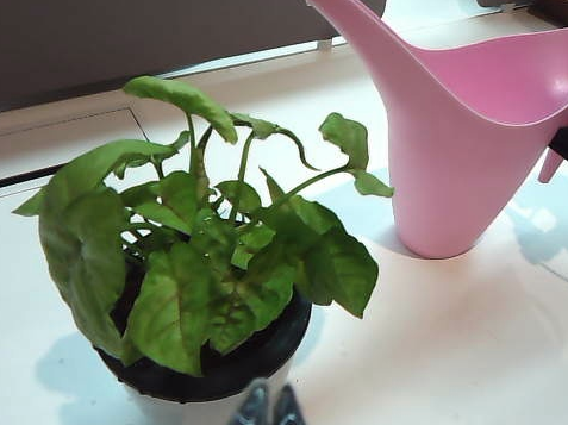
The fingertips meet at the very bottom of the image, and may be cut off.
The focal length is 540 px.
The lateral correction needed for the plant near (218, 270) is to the left.
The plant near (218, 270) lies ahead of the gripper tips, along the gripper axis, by 0.139 meters.
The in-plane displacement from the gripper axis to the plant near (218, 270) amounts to 0.043 meters left and 0.078 meters down.
